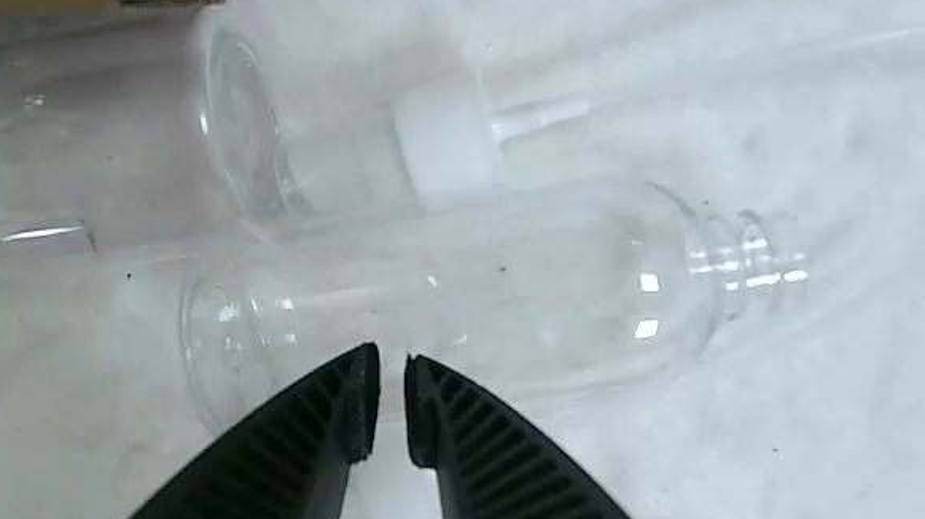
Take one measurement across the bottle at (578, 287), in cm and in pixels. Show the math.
Actual size ≈ 13.7 cm
Edge pixels: (182, 349), (803, 253)
Size in pixels = √((803 - 182)² + (349 - 253)²) = 628 px
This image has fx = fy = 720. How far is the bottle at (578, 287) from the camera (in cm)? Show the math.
Distance from the camera = focal length × actual size / size in pixels = 720 × 13.7 / 628 = 15.7 cm
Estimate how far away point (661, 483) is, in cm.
17.4
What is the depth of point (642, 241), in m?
0.151
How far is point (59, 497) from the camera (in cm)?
17.6
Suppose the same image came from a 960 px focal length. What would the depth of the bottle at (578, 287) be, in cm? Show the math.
Distance from the camera = focal length × actual size / size in pixels = 960 × 13.7 / 628 = 20.9 cm
